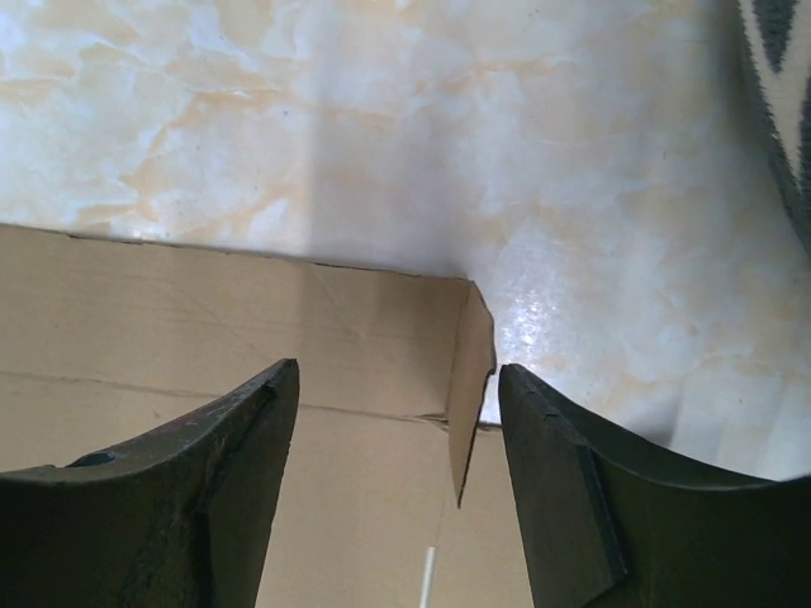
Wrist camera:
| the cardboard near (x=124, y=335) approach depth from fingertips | 4 centimetres |
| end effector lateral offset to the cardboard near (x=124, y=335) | Left by 11 centimetres |
